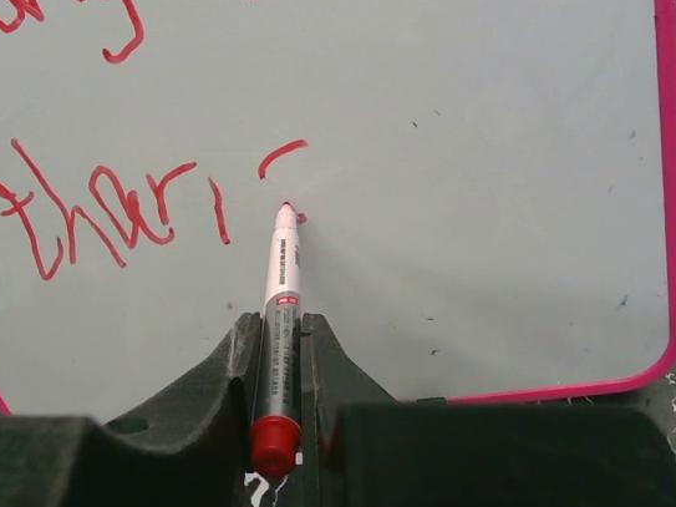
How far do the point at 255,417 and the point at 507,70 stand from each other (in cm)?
14.8

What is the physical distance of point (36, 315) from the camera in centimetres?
26.8

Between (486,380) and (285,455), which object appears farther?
(486,380)

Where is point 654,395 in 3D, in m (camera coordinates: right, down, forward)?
(0.141, 0.064, 0.246)

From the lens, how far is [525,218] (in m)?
0.211

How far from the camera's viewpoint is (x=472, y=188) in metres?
0.209

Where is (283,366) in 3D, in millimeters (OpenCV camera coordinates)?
(-13, 26, 122)

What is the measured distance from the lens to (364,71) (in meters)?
0.199

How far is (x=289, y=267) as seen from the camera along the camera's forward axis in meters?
0.169

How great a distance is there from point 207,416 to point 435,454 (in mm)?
50

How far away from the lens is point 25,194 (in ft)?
0.792

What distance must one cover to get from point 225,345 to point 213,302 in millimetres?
138

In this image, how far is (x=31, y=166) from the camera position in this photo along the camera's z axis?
235 millimetres

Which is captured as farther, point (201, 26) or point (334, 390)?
point (201, 26)

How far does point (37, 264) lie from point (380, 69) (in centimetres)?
18.7

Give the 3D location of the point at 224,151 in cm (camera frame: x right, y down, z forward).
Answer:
(-4.7, -4.2, 21.9)

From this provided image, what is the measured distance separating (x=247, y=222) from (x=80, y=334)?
0.376 ft

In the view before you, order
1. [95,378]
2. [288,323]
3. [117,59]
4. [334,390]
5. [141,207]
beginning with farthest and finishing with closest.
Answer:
1. [95,378]
2. [141,207]
3. [117,59]
4. [288,323]
5. [334,390]

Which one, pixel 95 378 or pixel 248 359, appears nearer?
pixel 248 359

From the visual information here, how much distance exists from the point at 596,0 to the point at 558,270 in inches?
3.79

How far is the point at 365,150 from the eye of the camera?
0.210m

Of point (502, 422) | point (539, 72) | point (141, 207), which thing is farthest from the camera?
point (141, 207)

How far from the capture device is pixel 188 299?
25.0cm
